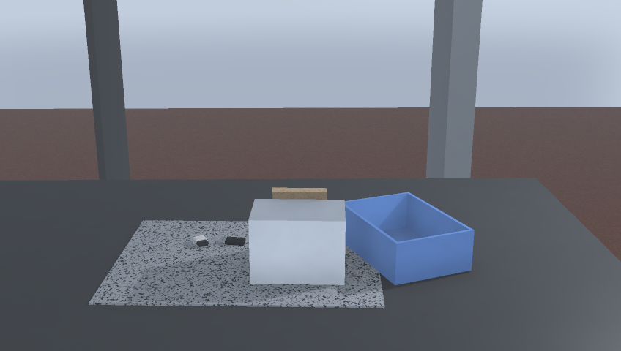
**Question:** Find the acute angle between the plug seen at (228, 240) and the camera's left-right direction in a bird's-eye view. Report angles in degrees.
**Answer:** 9

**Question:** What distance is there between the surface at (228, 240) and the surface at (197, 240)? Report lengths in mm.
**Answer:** 43

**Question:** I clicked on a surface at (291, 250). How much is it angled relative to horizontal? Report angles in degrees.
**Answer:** 90

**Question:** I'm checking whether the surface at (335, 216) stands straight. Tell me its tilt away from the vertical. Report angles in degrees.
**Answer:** 90

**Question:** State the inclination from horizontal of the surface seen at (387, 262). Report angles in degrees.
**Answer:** 90

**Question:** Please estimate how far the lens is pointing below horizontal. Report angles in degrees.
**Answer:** 17

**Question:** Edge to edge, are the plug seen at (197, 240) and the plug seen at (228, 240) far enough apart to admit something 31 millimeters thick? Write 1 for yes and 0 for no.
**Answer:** 0

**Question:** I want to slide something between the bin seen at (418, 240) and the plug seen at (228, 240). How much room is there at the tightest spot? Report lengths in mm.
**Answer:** 135

